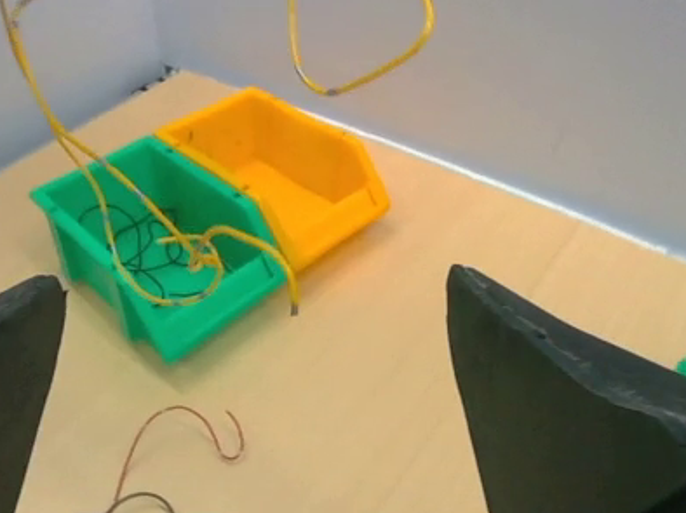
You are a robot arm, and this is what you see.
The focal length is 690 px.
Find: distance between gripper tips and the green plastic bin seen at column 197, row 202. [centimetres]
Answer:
About 43.3 centimetres.
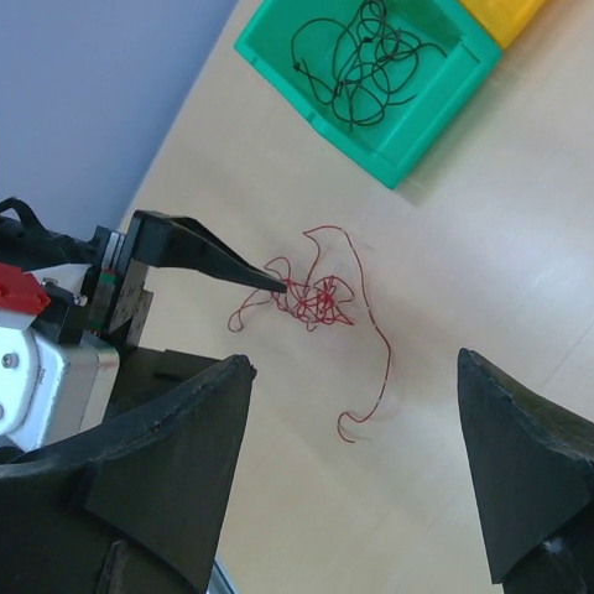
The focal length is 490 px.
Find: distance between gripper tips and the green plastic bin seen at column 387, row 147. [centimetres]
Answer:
About 23.4 centimetres.
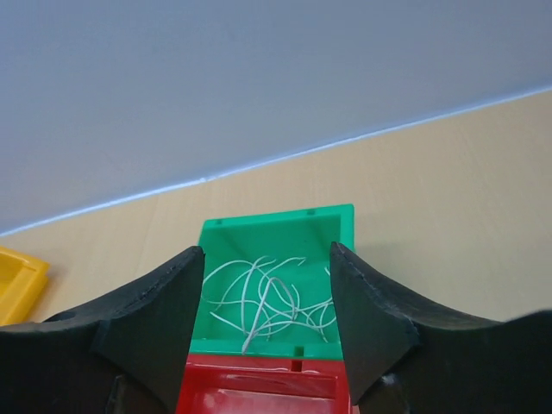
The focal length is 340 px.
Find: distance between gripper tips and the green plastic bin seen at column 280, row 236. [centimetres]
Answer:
About 16.3 centimetres.
